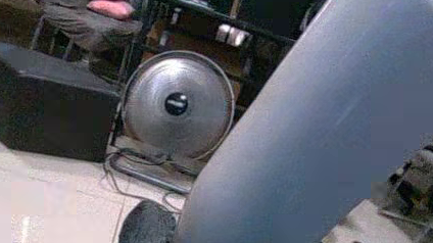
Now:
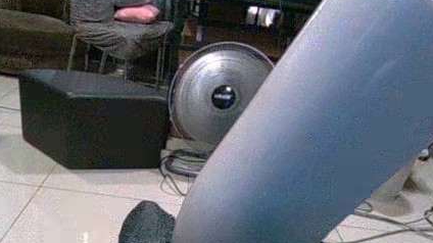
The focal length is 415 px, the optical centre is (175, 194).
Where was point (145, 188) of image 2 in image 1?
[86, 181]
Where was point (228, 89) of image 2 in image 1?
[182, 97]
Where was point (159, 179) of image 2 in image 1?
[101, 174]
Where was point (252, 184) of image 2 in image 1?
moved
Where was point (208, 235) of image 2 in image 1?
moved
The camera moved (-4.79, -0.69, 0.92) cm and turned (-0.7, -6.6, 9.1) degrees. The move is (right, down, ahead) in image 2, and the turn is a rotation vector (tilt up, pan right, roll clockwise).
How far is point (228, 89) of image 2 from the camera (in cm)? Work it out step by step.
Same point in image 1: (182, 97)
Lens distortion: small
With the camera's turn undone = (182, 97) rotated by (0.7, 6.6, -9.1) degrees = (214, 87)
Parallax in x = 214 - 228 = -14 px
Pixels from centre = 214 - 175 = 39 px
Depth = (focal length · move right - pixels from centre · move ahead) / parallax = (415 · (-4.79) - 39 · 0.92) / (-14) = (-1987.85 - 35.88) / (-14) = -2023.73 / (-14) = 144.6 cm
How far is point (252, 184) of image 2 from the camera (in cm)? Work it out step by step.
Same point in image 1: it moved, so can't triangulate
Estimated depth ≈ 6.1 cm
